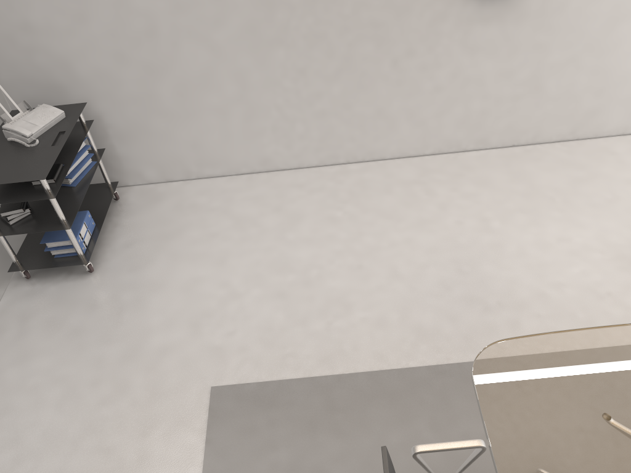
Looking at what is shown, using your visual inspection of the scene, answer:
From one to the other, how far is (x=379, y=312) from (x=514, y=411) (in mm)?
1409

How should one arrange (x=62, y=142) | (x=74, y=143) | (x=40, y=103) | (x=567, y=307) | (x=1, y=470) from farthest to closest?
(x=40, y=103)
(x=74, y=143)
(x=62, y=142)
(x=567, y=307)
(x=1, y=470)

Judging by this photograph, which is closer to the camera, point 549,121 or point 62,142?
point 62,142

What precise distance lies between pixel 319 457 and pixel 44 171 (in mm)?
2354

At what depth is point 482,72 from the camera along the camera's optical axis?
13.7 feet

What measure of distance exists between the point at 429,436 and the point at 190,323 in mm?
1614

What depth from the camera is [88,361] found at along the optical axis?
3.32 m

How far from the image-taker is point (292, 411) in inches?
116

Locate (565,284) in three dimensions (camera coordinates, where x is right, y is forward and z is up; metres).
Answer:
(1.58, 3.46, -0.30)

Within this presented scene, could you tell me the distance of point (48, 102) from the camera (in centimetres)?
416

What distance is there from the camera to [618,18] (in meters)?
3.97

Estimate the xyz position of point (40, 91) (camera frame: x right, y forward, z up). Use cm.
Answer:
(-206, 410, 109)

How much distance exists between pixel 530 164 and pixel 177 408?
10.7 feet

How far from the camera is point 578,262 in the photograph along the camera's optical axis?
3.58m

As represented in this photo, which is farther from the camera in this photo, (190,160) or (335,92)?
(190,160)

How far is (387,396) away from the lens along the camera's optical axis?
9.73ft

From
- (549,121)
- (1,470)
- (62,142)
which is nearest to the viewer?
(1,470)

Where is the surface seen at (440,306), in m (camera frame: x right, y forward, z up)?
(0.78, 3.41, -0.44)

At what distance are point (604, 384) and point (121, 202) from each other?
3742mm

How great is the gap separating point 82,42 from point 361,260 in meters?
2.50

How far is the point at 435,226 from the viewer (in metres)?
3.97

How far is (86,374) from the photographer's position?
3257 millimetres
